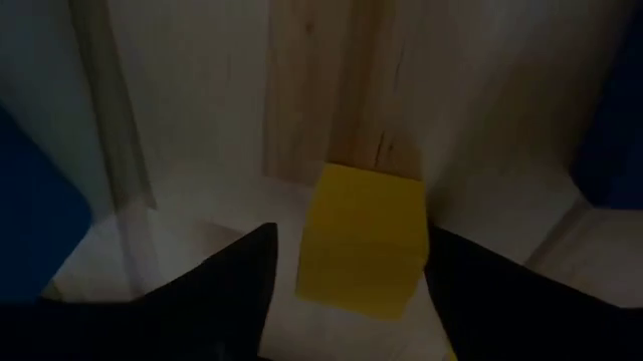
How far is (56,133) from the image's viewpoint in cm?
11.1

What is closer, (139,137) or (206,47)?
(206,47)

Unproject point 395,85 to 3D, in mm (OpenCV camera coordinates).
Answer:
(18, -25, 81)

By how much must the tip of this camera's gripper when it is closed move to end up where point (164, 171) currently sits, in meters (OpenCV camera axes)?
(-0.066, -0.023, 0.003)

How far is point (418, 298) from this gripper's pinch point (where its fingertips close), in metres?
0.040

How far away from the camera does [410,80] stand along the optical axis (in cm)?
8.0

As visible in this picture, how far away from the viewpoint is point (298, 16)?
7.6 cm

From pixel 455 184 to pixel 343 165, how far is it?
3.3cm

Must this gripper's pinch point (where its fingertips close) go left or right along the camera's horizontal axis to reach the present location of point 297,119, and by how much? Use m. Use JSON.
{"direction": "left", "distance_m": 0.017}

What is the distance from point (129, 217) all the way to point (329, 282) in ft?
0.302

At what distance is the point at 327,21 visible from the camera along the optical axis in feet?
0.249

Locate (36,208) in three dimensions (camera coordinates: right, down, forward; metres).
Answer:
(-0.101, 0.009, 0.113)

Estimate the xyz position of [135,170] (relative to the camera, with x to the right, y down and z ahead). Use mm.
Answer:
(-67, -4, 115)

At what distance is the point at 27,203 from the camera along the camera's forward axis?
111 mm

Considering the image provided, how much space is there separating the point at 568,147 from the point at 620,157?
0.50 inches

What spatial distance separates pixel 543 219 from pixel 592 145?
26 millimetres

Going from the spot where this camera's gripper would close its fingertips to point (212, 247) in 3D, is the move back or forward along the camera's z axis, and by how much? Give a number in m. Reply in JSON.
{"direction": "forward", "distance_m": 0.021}

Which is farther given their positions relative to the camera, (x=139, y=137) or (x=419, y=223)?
(x=139, y=137)

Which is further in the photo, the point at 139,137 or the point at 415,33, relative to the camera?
the point at 139,137

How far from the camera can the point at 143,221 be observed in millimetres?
130

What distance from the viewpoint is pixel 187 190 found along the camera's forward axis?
115mm

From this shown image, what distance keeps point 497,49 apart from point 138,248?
0.150 metres

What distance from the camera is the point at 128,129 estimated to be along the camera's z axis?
105mm

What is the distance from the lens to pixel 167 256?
0.140m

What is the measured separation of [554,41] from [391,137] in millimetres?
41
